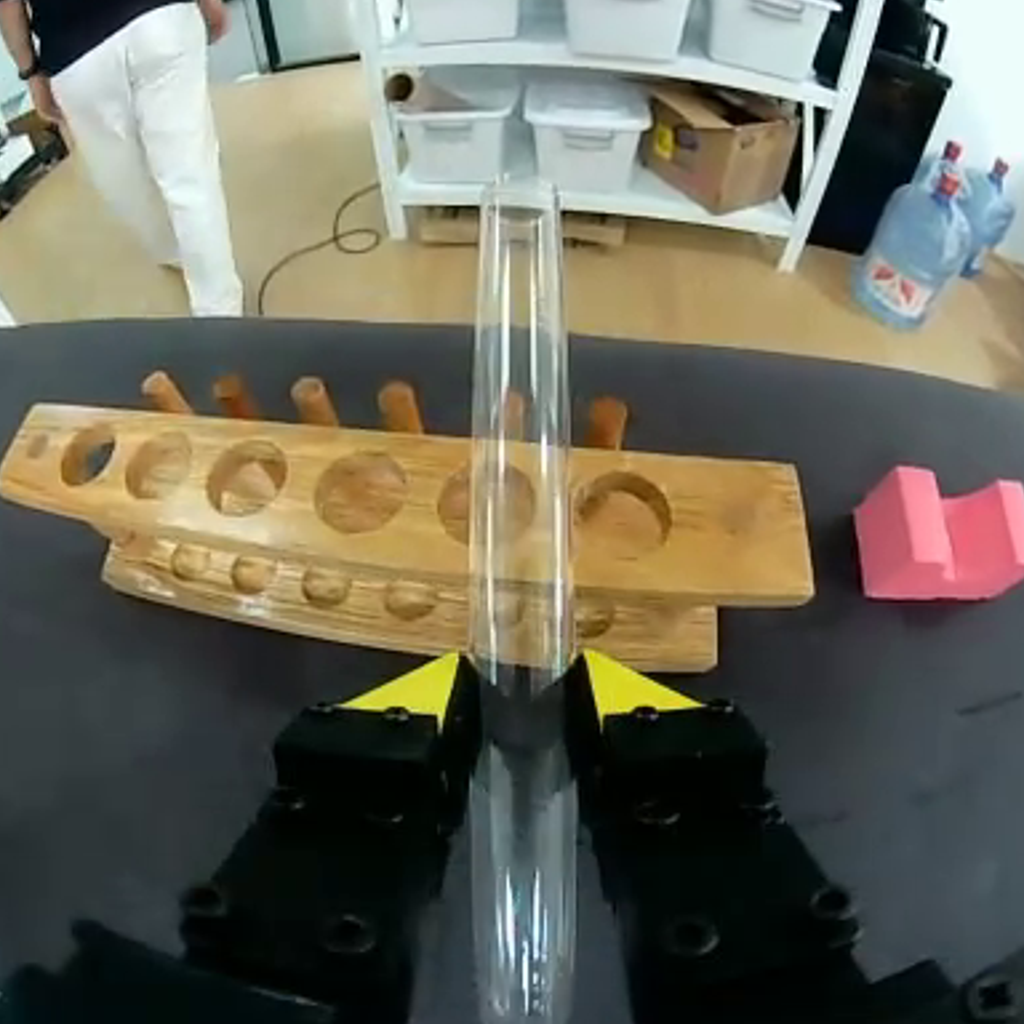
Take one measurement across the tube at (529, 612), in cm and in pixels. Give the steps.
Physical span ≈ 1.8 cm
Endpoints: (470, 612), (572, 612)
Span in the image = 572 - 470 = 102 px
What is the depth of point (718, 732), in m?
0.072
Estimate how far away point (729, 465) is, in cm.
13.0
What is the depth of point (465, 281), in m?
1.434
